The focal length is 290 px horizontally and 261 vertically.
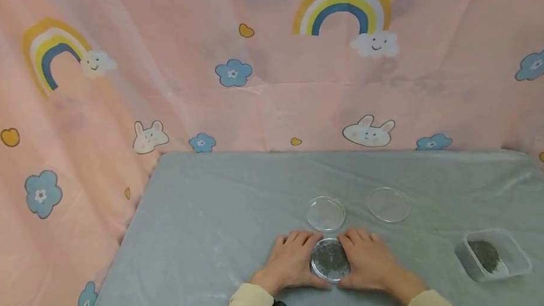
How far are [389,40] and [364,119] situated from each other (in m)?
0.221

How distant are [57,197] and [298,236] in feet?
1.538

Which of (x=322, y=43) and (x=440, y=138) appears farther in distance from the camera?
(x=440, y=138)

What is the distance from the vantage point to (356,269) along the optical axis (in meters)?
0.542

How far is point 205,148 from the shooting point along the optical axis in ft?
2.807

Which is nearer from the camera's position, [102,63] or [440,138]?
[102,63]

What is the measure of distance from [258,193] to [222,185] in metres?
0.105

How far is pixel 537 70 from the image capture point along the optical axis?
571 millimetres

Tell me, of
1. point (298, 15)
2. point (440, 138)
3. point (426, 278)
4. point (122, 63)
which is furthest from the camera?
point (440, 138)

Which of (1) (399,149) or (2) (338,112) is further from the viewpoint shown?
(1) (399,149)

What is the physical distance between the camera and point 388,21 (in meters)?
0.516

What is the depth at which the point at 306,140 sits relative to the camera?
2.614ft

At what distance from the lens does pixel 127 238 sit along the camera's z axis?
70.8 cm

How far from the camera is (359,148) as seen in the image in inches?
31.10

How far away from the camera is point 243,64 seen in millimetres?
642

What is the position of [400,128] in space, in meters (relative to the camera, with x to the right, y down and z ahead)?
(0.323, -0.071, 0.724)

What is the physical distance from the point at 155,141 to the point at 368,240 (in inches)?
25.22

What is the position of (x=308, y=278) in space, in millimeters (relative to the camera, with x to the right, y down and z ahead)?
(67, 257, 559)

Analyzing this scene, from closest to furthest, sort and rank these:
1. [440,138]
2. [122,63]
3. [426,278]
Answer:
[426,278]
[122,63]
[440,138]

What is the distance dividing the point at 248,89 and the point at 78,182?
41.9 centimetres

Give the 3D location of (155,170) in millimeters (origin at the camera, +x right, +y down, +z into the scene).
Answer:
(-337, 54, 837)

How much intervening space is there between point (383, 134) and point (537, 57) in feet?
1.104

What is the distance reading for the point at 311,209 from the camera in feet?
2.272
